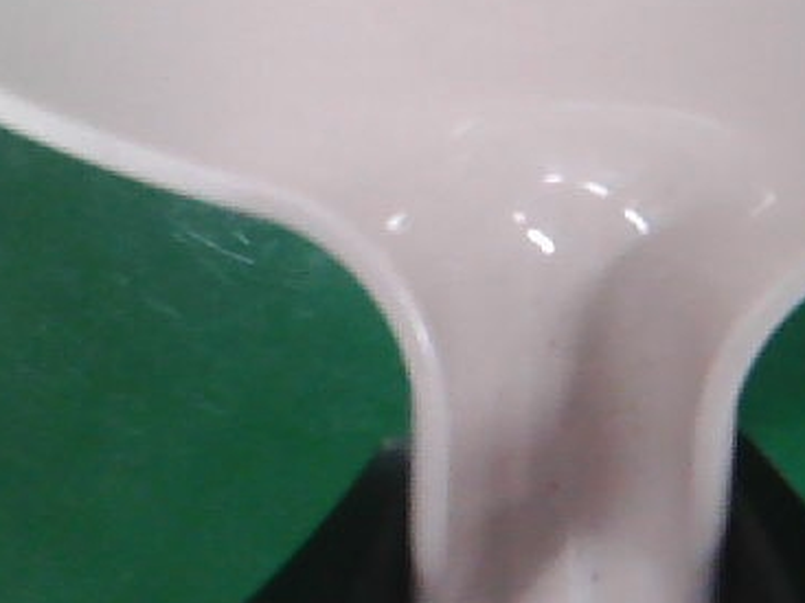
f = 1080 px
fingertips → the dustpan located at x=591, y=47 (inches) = 2.4
